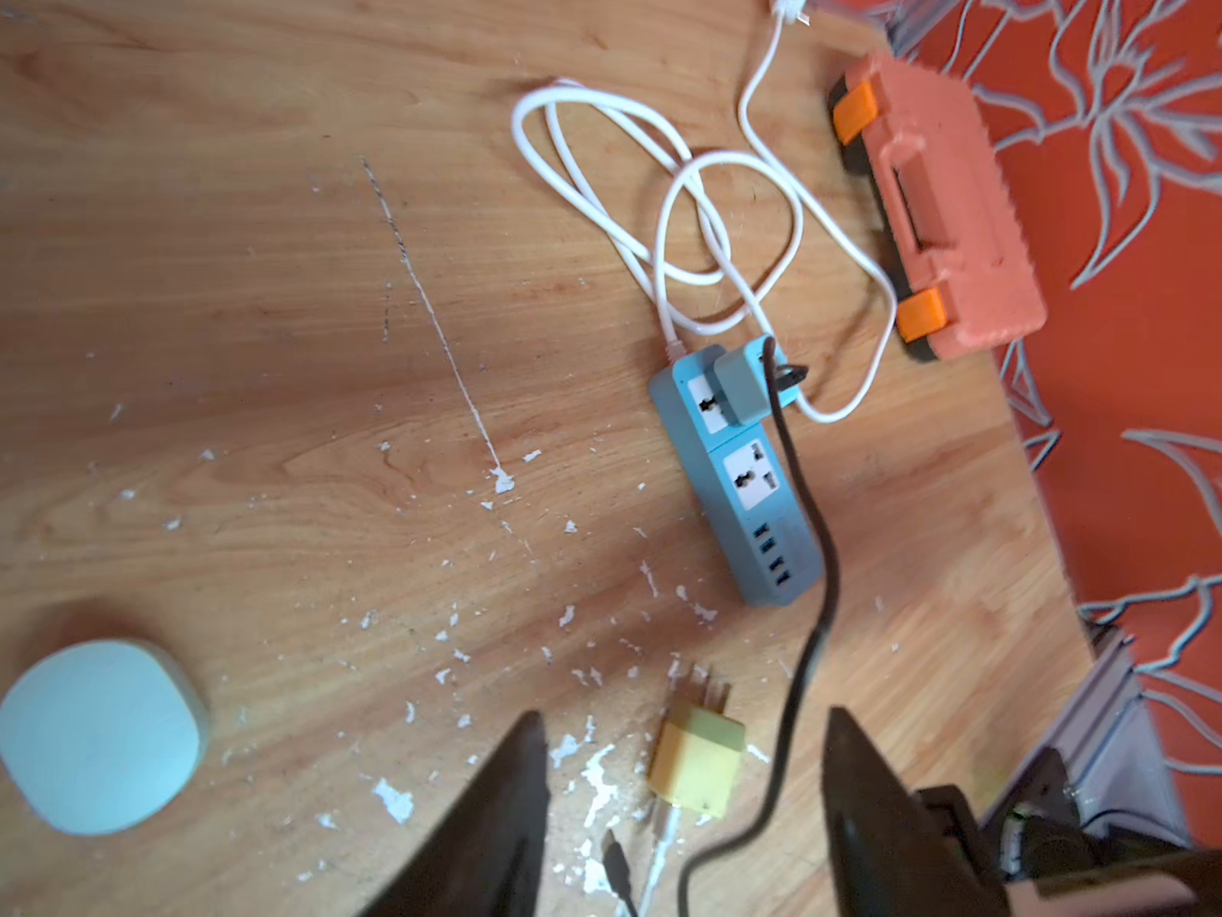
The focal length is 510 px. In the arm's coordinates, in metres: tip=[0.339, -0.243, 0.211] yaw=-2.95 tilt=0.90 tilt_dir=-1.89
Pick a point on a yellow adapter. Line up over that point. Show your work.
Yellow adapter: pixel (696, 762)
Spot straight below the gripper: (479, 654)
Error right in the image ~ 0.110 m
Error up in the image ~ -0.054 m
Image right, in the arm's axes = (cos(yaw), sin(yaw)) = (cos(-2.95), sin(-2.95)) = (-0.982, -0.190)
Image up, in the arm's axes = (-sin(yaw), cos(yaw)) = (0.190, -0.982)
Move = error right * image right + error up * image up = 0.110 * (-0.982, -0.190) + (-0.054) * (0.190, -0.982) = (-0.118, 0.032) m
Goal = tip + move = (0.339, -0.243) + (-0.118, 0.032) = (0.221, -0.211) m
Length of the move = sqrt((-0.118)**2 + 0.032**2) = 0.122 m
Lined up before moving (within 0.02 m)? 0.122 >= 0.02, so no
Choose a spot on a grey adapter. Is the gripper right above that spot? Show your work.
Grey adapter: pixel (741, 380)
Spot straight below the gripper: (479, 654)
Error right in the image ~ 0.116 m
Error up in the image ~ 0.135 m
Image right, in the arm's axes = (cos(yaw), sin(yaw)) = (cos(-2.95), sin(-2.95)) = (-0.982, -0.190)
Image up, in the arm's axes = (-sin(yaw), cos(yaw)) = (0.190, -0.982)
Move = error right * image right + error up * image up = 0.116 * (-0.982, -0.190) + 0.135 * (0.190, -0.982) = (-0.088, -0.155) m
Goal = tip + move = (0.339, -0.243) + (-0.088, -0.155) = (0.251, -0.398) m
Length of the move = sqrt((-0.088)**2 + (-0.155)**2) = 0.178 m
Lined up (within 0.02 m)? 0.178 >= 0.02, so no
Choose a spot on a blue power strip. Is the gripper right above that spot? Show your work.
Blue power strip: pixel (741, 485)
Spot straight below the gripper: (479, 654)
Error right in the image ~ 0.141 m
Error up in the image ~ 0.088 m
Image right, in the arm's axes = (cos(yaw), sin(yaw)) = (cos(-2.95), sin(-2.95)) = (-0.982, -0.190)
Image up, in the arm's axes = (-sin(yaw), cos(yaw)) = (0.190, -0.982)
Move = error right * image right + error up * image up = 0.141 * (-0.982, -0.190) + 0.088 * (0.190, -0.982) = (-0.122, -0.113) m
Goal = tip + move = (0.339, -0.243) + (-0.122, -0.113) = (0.217, -0.356) m
Length of the move = sqrt((-0.122)**2 + (-0.113)**2) = 0.166 m
Lined up (within 0.02 m)? 0.166 >= 0.02, so no
